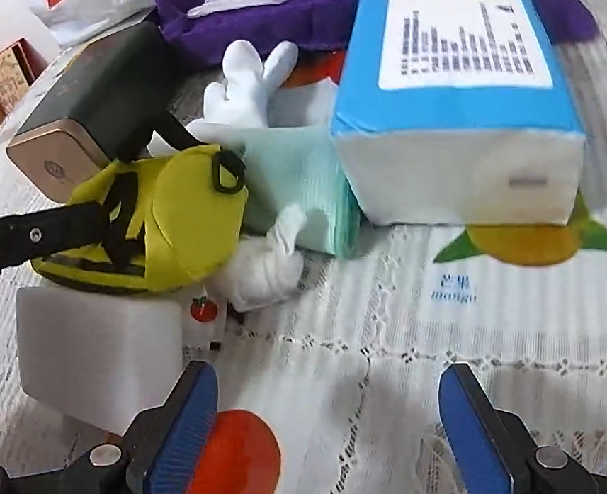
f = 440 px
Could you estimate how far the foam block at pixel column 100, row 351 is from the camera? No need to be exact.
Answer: 15 centimeters
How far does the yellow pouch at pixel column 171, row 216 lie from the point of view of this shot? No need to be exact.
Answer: 15 centimeters
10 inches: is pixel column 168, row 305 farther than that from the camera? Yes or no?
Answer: No
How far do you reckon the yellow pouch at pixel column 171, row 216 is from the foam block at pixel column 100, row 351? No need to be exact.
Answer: 6 centimeters
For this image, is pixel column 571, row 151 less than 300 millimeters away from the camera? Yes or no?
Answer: Yes
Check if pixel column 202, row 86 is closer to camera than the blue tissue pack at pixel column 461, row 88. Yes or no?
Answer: No
